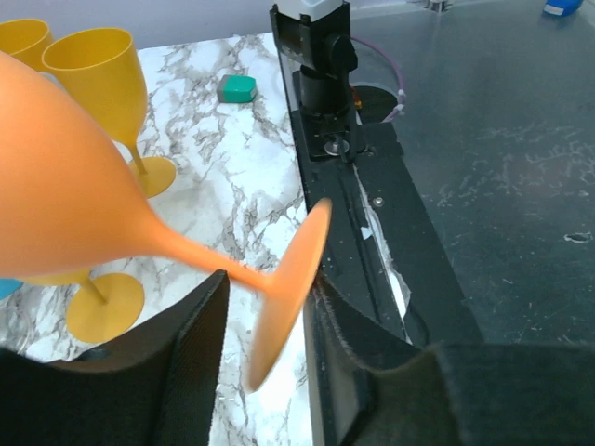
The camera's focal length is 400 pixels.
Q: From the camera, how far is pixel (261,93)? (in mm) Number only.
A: 600
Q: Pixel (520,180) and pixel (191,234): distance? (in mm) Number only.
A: 374
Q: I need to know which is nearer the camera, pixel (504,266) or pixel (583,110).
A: pixel (504,266)
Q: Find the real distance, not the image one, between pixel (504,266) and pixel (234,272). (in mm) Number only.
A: 327
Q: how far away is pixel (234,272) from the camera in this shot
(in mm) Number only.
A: 151
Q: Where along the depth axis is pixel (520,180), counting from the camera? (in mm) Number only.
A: 461
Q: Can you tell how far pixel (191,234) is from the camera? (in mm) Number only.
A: 434
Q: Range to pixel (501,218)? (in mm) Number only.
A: 427
